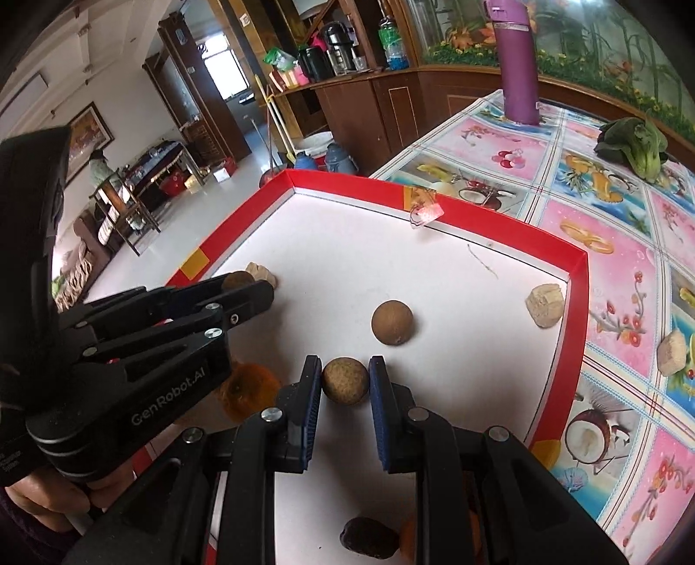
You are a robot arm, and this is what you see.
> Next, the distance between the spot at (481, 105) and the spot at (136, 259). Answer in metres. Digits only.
3.24
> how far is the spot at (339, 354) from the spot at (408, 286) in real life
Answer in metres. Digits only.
0.06
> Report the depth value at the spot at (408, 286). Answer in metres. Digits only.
0.16
